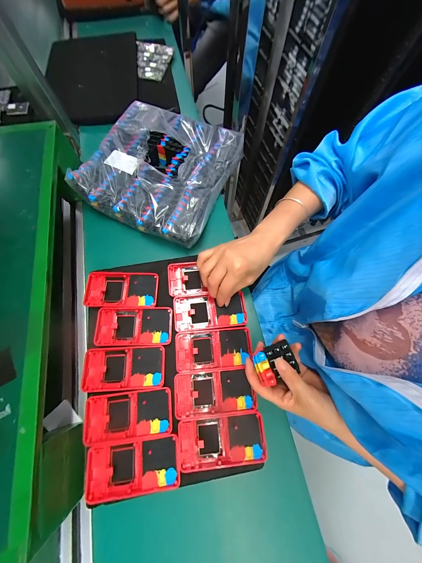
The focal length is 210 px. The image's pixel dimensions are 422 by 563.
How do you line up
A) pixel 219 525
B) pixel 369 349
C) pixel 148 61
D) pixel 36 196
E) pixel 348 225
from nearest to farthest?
1. pixel 369 349
2. pixel 348 225
3. pixel 36 196
4. pixel 219 525
5. pixel 148 61

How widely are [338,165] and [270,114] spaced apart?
1.381 ft

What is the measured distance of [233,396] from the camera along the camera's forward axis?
12.61 inches

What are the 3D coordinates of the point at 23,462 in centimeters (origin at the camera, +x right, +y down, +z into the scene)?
(-19.6, 18.9, 21.9)

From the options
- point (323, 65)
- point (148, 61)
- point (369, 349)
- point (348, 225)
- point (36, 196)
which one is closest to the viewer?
point (369, 349)

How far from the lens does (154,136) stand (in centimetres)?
45.8

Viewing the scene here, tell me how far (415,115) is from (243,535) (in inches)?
35.74

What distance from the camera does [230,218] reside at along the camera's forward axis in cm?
124.1

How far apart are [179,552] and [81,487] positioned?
1.336 ft

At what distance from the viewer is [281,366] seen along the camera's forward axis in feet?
0.91

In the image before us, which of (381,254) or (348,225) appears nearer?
(381,254)

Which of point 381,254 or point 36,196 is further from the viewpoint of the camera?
point 36,196

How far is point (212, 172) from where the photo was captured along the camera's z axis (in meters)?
0.42

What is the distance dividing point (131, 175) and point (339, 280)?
41.1cm

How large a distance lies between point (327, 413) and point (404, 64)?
71.9 centimetres

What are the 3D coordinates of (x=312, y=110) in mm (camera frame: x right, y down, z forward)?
(231, -390, 476)

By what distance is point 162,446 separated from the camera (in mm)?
298

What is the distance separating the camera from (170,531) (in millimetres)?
503

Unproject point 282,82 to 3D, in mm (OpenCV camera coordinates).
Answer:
(187, -523, 551)

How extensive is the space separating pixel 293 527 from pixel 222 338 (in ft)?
2.14

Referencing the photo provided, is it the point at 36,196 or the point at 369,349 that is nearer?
the point at 369,349

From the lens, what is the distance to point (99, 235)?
18.23 inches

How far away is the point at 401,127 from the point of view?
9.89 inches
